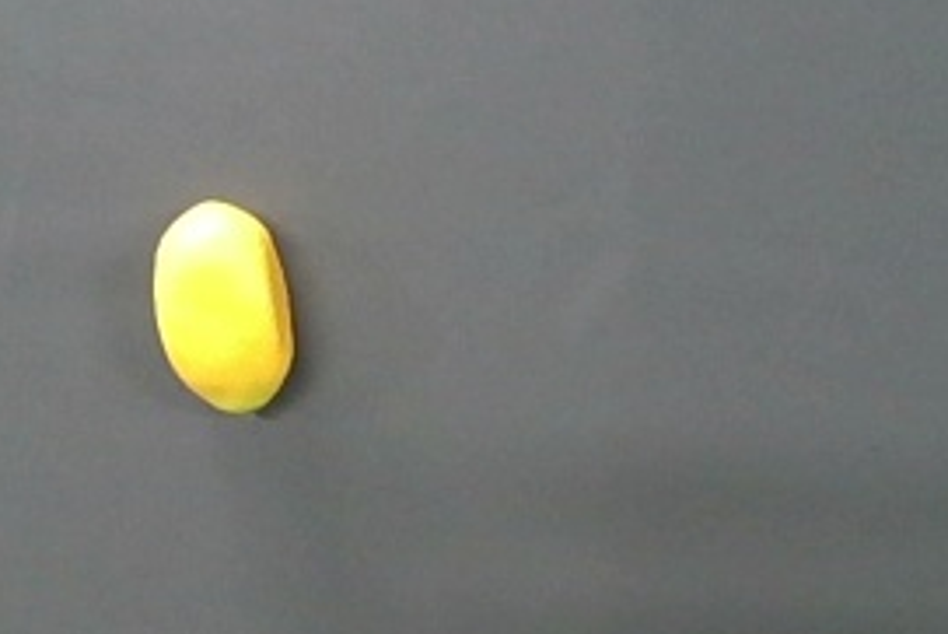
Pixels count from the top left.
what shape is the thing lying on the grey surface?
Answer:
it's a rounded, elongated oval.
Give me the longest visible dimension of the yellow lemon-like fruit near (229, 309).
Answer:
~8.5 cm
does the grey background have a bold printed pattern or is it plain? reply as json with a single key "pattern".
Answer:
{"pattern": "plain"}
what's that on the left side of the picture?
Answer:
it's a smooth yellow object that looks like a lemon or mango.
